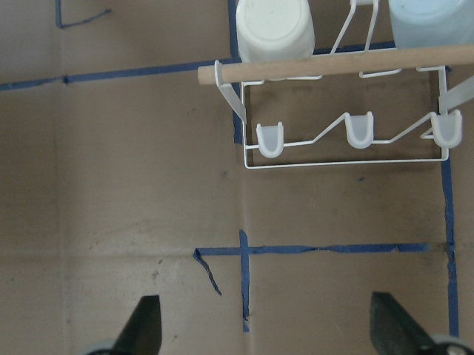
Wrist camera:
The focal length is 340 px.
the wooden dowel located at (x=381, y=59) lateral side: Right.
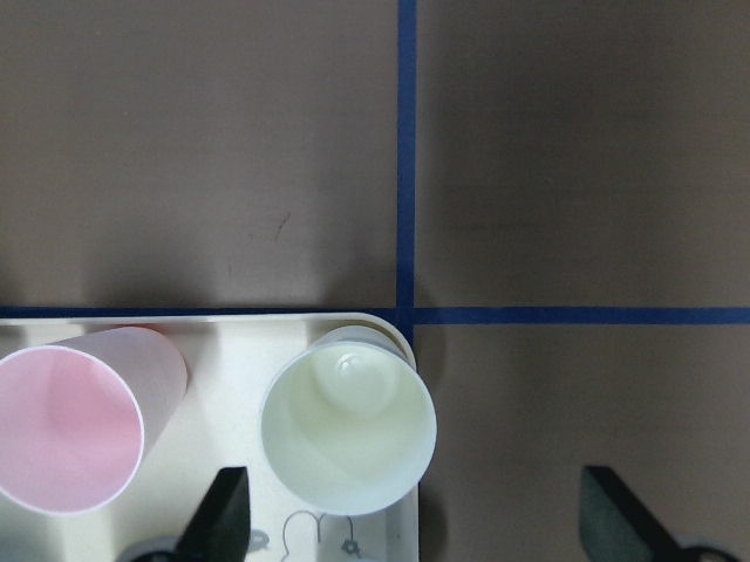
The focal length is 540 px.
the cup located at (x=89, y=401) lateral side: Left.
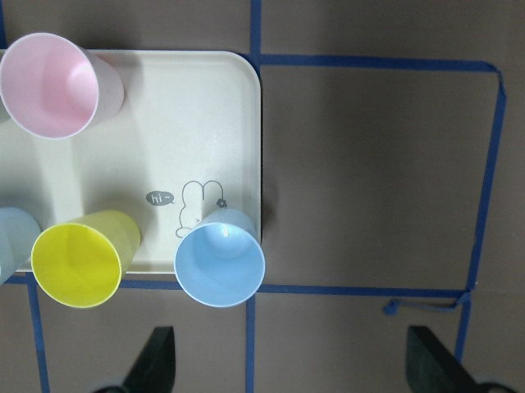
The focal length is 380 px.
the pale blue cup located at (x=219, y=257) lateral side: Left.
